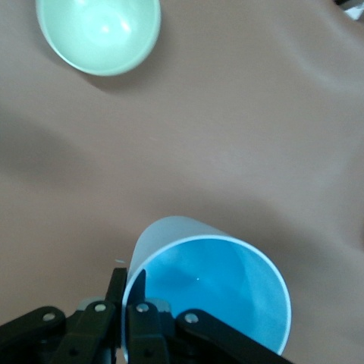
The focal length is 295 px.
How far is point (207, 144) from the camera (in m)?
0.432
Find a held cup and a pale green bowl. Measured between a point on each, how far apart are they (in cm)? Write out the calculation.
Held cup: at (206, 291), depth ≈ 19.6 cm
Pale green bowl: at (98, 32), depth ≈ 37.3 cm
Difference in the image plane ≈ 28.5 cm
Depth difference = 37.3 - 19.6 = 17.7 cm
Distance = √(difference in the image plane² + depth difference²) = √(28.5² + 17.7²) = 33.5 cm
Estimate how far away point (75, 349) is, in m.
0.087
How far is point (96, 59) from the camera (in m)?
0.368
